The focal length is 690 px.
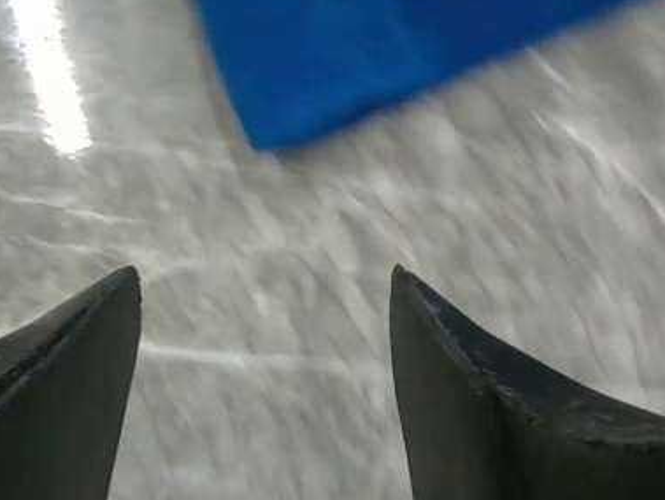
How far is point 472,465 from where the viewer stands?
3.31 inches

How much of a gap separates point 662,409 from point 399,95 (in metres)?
0.175

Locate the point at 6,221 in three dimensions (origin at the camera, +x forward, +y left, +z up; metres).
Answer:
(0.271, 0.133, 0.011)

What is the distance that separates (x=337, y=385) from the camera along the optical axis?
11.48 inches

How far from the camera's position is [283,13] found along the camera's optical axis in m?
0.268

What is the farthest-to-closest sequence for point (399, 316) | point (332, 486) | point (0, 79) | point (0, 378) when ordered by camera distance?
point (332, 486)
point (0, 79)
point (399, 316)
point (0, 378)

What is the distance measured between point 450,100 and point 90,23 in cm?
15.0

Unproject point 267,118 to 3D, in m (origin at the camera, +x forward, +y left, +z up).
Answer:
(0.273, 0.026, 0.053)

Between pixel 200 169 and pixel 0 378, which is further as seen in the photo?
pixel 200 169

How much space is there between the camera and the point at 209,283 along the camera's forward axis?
0.925 ft

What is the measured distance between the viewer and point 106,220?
0.275m

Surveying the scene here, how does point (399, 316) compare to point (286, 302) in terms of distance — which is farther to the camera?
point (286, 302)

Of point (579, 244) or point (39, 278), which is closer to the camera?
point (39, 278)

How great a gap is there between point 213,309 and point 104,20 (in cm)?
12.6

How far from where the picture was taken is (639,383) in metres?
0.305

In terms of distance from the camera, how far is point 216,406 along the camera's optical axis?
11.31 inches

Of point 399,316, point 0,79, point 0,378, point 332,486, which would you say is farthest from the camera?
point 332,486

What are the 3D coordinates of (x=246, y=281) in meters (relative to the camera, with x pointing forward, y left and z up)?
(0.283, 0.036, -0.013)

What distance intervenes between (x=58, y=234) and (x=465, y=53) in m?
0.181

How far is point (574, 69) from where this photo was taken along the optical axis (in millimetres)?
289

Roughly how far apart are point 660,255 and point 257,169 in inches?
6.86

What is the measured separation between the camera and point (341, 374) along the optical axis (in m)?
0.291

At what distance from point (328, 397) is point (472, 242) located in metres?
0.088
